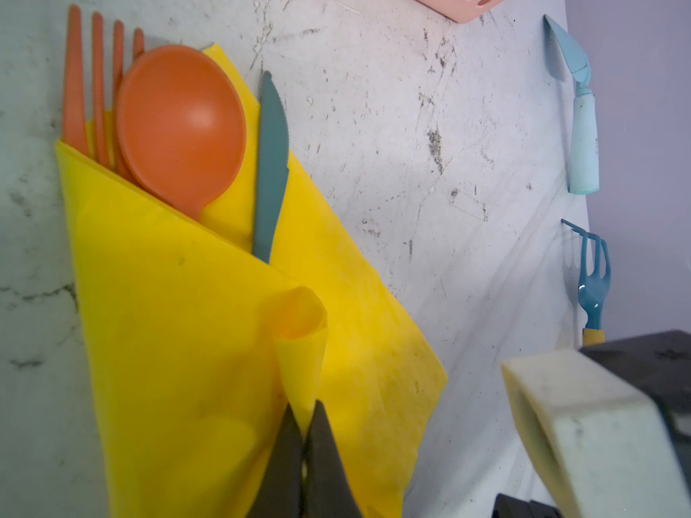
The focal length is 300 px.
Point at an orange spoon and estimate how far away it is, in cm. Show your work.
Pixel: (180, 123)
Edge pixels: (142, 186), (218, 66)
Size in the image = √((218 - 142)² + (186 - 66)²) = 142 px
Physical size ≈ 4.6 cm
Distance from the camera = focal length × physical size / size in the image = 300 × 4.6 / 142 = 9.7 cm
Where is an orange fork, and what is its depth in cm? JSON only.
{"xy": [75, 83], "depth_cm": 8.8}
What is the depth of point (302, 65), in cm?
13.8
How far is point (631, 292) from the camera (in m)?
0.414
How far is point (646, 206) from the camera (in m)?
0.393
